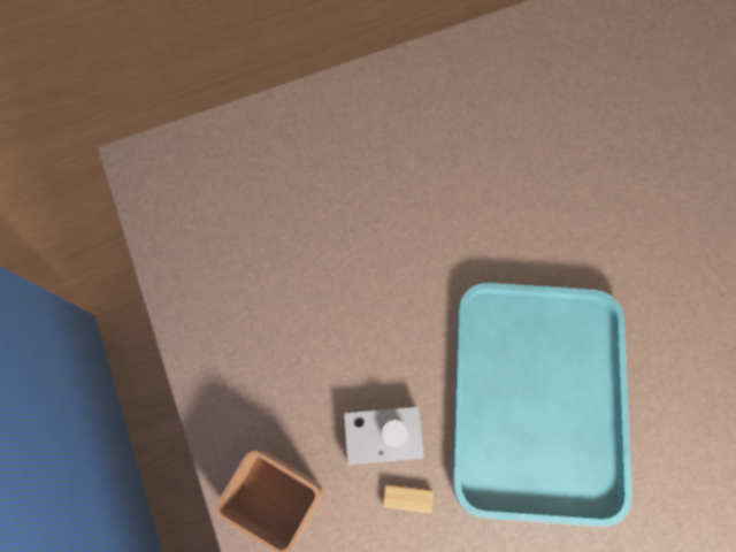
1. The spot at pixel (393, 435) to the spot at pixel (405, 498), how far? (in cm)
8 cm
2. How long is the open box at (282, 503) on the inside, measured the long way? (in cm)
9 cm
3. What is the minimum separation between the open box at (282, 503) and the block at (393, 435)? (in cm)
4 cm
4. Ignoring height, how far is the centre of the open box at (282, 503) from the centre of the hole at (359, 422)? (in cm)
13 cm
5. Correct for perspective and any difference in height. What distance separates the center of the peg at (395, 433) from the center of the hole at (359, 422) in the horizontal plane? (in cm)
4 cm
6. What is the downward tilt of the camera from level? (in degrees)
74°
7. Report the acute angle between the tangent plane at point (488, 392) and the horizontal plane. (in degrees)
0°
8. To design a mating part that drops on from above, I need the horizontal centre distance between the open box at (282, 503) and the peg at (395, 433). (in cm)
16 cm
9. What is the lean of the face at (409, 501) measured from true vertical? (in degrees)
90°
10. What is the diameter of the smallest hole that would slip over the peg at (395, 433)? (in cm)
3 cm
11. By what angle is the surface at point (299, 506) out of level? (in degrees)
0°
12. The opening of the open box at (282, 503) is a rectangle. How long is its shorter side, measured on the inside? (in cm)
7 cm
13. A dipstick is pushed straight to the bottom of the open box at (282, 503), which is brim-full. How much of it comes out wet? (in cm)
6 cm
